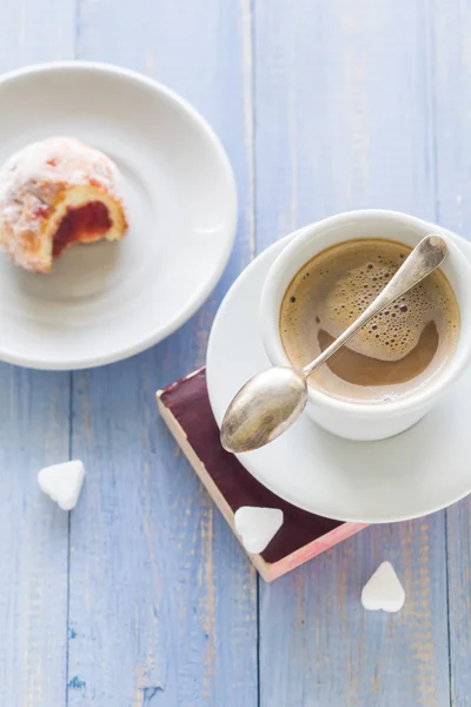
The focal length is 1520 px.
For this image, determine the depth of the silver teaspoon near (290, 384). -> 58 cm.
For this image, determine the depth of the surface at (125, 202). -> 71 cm.
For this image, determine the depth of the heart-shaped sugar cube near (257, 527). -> 67 cm.
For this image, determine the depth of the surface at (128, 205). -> 72 cm.
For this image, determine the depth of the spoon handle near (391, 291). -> 60 cm.
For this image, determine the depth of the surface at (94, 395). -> 71 cm.
